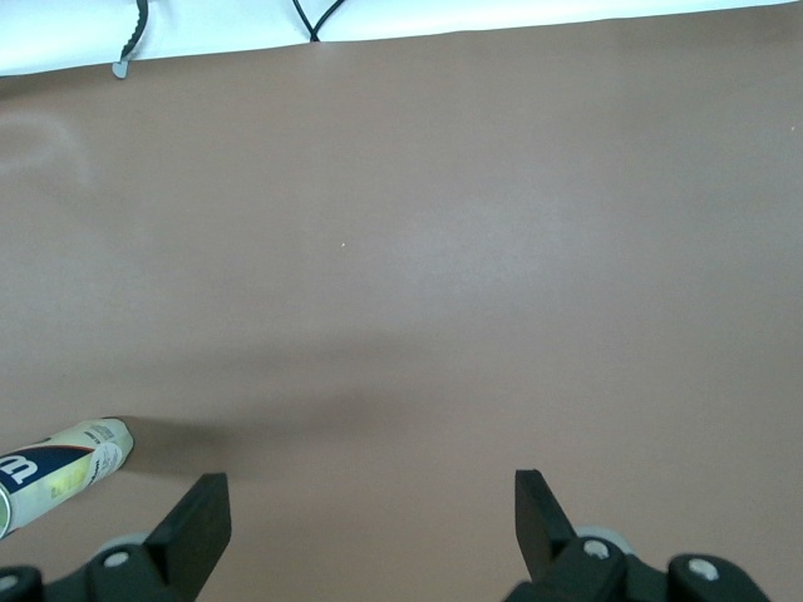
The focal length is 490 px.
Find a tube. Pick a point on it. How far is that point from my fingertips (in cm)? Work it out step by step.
Where the fingertips would meet: pixel (372, 479), depth ≈ 16.4 cm
Tube: pixel (64, 463), depth ≈ 51.5 cm
Forward = object depth - fingertip depth = 51.5 - 16.4 = 35.1 cm
Right of the fingertips ≈ -35.3 cm
Down from the fingertips ≈ 11.2 cm
Total distance = √(forward² + right² + down²) = √(35.1² + (-35.3)² + 11.2²) = 51.0 cm
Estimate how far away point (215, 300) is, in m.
0.639
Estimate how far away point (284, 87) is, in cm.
62.9
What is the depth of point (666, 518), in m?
0.636
